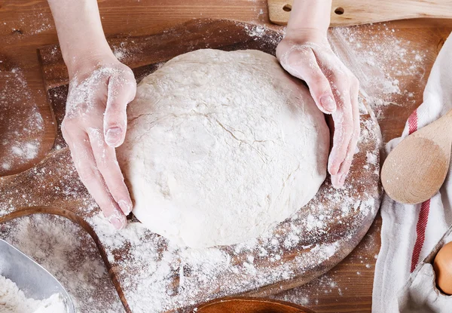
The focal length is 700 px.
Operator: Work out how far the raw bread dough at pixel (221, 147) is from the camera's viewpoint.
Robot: 696 mm
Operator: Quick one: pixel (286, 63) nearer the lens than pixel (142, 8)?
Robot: yes
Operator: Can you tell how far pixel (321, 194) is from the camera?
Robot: 784 mm
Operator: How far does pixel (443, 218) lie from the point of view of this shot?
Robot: 784 mm
